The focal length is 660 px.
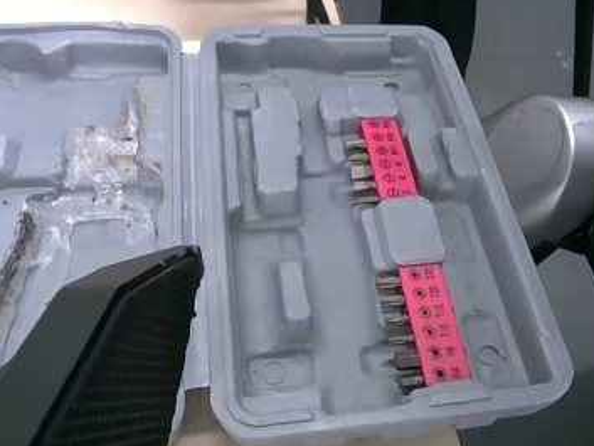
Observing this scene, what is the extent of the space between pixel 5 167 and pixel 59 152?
0.02 meters

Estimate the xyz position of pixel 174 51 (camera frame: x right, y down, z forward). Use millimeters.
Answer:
(-57, -80, 312)

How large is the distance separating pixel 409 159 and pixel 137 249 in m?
0.12

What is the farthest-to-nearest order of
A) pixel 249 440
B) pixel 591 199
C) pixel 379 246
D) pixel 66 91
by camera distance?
1. pixel 591 199
2. pixel 66 91
3. pixel 379 246
4. pixel 249 440

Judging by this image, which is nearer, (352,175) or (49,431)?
(49,431)

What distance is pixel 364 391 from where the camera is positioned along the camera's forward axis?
0.716ft

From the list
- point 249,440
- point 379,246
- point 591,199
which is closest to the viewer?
point 249,440

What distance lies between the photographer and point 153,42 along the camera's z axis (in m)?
0.31

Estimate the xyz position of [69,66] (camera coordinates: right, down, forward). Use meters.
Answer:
(-0.104, -0.072, 0.314)

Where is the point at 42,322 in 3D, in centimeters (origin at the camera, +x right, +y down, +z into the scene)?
(-2.7, 1.1, 7.4)

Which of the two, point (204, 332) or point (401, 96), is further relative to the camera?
point (401, 96)

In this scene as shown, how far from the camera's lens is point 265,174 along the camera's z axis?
0.864 ft

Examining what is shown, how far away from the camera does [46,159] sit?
27.4cm

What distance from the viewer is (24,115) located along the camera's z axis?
0.29m

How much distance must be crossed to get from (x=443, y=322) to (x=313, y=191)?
77 millimetres

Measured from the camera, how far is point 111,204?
0.27m

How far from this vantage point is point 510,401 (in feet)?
0.68

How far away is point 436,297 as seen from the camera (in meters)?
0.23

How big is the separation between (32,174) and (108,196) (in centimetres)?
3.0

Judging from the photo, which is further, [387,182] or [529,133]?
[529,133]

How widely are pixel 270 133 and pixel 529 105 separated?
0.19 metres

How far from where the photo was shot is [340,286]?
24.3 cm

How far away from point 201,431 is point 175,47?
17.8 centimetres
